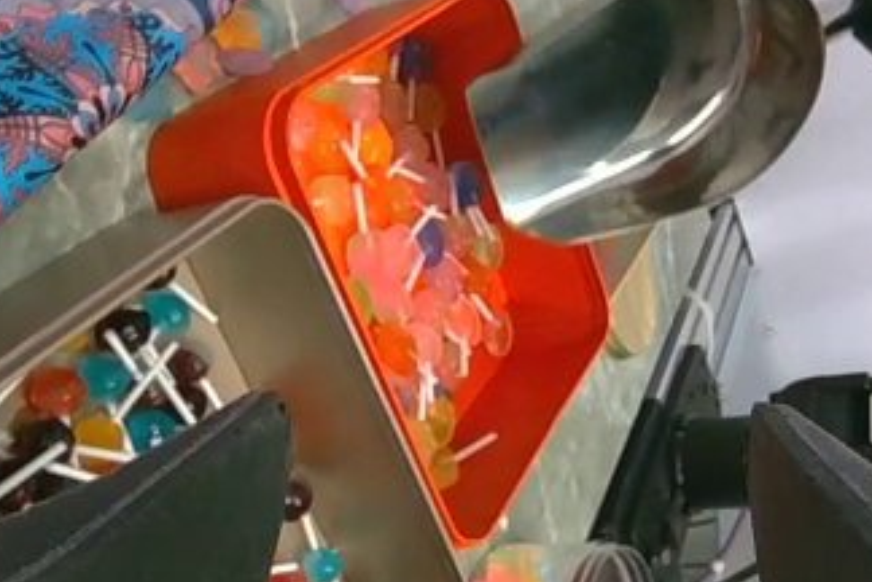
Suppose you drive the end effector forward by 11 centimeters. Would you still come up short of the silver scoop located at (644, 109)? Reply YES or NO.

YES.

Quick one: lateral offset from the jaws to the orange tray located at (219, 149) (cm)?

Left: 10.5 centimeters.

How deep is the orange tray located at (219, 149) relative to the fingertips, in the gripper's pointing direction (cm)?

Roughly 16.8 centimeters.

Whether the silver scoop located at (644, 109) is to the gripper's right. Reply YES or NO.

YES.

